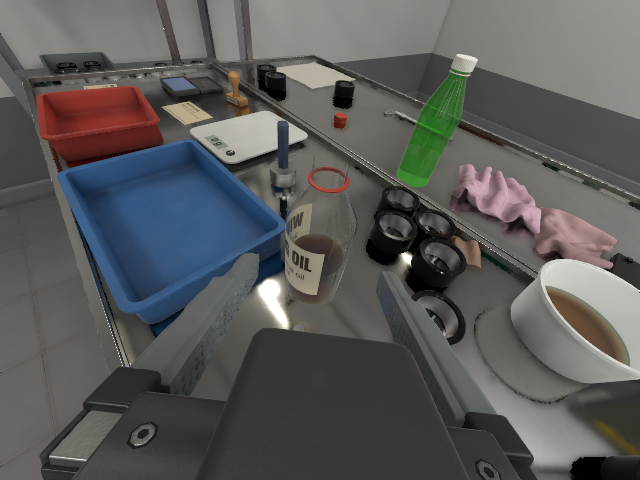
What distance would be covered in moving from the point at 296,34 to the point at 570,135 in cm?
262.1

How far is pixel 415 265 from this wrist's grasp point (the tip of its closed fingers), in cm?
24.4

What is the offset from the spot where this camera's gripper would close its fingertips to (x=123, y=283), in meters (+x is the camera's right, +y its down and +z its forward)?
(-0.215, 0.025, 0.103)

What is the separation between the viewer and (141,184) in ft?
1.403

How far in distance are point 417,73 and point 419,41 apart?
359mm

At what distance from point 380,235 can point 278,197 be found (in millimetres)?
198

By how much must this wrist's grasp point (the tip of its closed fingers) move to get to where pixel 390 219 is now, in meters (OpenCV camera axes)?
(0.120, -0.057, 0.248)

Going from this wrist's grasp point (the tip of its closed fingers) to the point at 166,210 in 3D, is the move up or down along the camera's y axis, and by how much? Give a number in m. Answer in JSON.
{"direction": "up", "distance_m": 0.070}

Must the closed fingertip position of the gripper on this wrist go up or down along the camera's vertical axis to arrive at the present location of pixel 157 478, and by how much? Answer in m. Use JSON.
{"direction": "down", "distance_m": 0.017}

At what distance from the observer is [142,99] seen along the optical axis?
54.3 centimetres

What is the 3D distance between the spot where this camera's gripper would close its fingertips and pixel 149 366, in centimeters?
10.8

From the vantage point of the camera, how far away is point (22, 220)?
1.278 meters

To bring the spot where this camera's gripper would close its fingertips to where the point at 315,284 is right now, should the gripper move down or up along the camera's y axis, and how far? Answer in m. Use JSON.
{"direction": "down", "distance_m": 0.026}

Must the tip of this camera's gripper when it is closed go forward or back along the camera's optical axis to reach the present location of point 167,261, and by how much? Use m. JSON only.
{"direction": "forward", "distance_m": 0.165}

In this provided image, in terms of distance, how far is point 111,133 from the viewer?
0.458 metres

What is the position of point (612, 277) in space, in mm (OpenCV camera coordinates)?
(369, 47, 311)

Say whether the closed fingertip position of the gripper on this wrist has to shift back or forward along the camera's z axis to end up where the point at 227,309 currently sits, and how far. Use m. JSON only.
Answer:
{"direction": "back", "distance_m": 0.056}

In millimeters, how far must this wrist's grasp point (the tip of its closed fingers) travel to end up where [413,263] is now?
248

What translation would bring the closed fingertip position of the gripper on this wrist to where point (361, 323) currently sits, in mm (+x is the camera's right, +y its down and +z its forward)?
(53, 82, 141)

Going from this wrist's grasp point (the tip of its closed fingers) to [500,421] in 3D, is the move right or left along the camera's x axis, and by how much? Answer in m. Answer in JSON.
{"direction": "right", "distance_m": 0.052}
